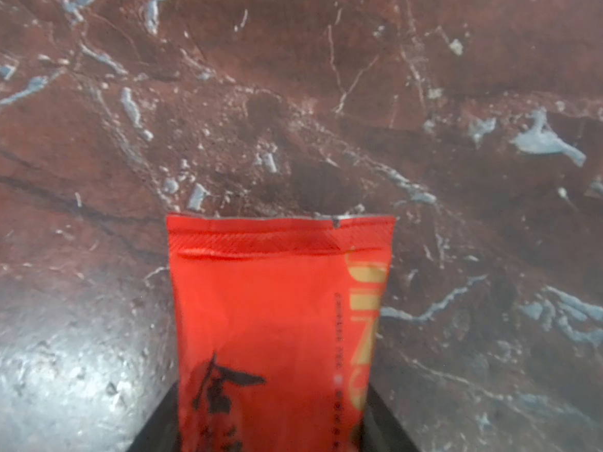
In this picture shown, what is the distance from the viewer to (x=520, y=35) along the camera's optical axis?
118mm

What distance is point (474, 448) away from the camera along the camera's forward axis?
0.119 m

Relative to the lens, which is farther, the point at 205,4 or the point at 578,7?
the point at 578,7

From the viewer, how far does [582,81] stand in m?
0.123

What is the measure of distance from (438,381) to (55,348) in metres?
0.114

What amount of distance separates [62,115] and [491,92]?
13.3 cm

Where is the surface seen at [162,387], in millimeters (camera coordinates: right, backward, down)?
(-41, -100, 43)

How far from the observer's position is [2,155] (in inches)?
3.53

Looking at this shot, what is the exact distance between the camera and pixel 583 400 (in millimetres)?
125

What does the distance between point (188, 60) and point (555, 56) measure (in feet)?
0.396

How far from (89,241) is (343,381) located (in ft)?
0.252

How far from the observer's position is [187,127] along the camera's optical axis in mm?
99

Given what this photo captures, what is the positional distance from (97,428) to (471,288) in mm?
119

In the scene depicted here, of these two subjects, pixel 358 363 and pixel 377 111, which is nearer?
pixel 358 363

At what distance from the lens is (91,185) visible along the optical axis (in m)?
0.095

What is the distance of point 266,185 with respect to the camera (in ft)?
0.341

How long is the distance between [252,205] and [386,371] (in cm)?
6.3

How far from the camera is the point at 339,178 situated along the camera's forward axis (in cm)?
10.8

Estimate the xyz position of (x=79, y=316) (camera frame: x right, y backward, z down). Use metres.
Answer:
(-0.064, -0.095, 0.024)

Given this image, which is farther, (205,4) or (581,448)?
(581,448)

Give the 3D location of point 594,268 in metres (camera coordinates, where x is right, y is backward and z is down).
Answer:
(0.095, -0.125, 0.012)
